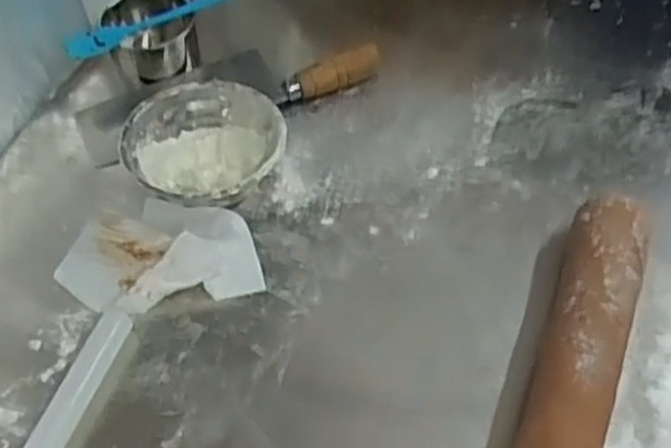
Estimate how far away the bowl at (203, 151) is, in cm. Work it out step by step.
Opposite edges: (119, 143), (285, 143)
Actual span ≈ 15.2 cm
Span in the image = 285 − 119 = 166 px
Focal length ≈ 760 px
Depth = focal length × actual span / span in the image = 760 × 15.2 / 166 = 69.6 cm
